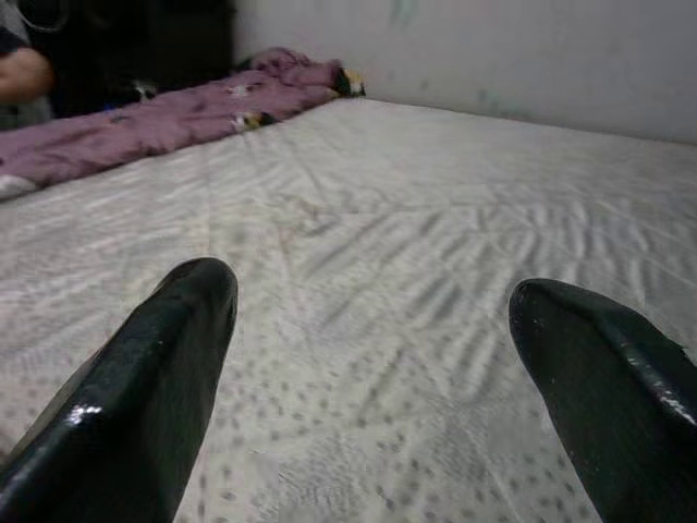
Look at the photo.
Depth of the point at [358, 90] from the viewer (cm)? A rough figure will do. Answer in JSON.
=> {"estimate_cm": 147}
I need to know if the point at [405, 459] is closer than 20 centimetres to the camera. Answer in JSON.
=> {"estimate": false}
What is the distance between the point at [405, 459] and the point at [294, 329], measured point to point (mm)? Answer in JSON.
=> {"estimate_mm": 171}
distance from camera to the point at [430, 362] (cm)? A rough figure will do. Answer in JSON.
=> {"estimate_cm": 41}
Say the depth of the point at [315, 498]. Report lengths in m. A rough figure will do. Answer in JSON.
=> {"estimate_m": 0.29}
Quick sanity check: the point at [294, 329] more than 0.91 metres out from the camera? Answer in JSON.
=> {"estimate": false}
